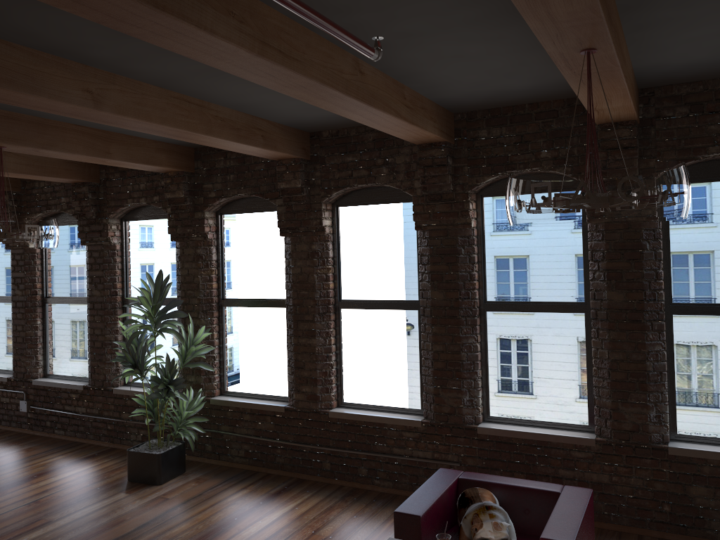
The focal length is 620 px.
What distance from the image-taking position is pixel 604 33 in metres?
2.71

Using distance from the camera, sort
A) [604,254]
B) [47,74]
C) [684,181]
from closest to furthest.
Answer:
[684,181] < [47,74] < [604,254]

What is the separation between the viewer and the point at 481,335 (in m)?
5.49

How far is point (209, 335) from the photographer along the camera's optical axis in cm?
675

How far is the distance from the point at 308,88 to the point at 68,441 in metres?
6.23

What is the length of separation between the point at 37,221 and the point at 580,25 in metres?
4.11

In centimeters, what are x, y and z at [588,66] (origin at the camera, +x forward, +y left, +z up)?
(294, -108, 82)

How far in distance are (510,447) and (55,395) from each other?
5.70 m

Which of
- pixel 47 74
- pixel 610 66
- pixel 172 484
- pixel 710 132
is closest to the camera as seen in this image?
pixel 610 66

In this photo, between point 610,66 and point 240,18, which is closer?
point 240,18

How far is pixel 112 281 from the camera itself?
7.44 meters

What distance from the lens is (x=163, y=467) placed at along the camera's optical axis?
6072 mm

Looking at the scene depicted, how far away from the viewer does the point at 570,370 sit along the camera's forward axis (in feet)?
16.9

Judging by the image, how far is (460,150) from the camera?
5.37 meters

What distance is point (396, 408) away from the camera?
5.86m

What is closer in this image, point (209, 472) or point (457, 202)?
point (457, 202)

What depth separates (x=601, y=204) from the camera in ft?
8.35

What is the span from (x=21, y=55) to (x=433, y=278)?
354cm

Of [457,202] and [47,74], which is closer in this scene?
[47,74]

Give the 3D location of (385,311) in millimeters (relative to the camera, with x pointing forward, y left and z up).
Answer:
(5930, -244, -672)

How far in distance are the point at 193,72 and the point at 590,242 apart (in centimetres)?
327

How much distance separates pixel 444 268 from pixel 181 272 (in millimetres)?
3058

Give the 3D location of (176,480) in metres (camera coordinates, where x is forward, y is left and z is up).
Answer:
(6.17, 1.81, -2.37)
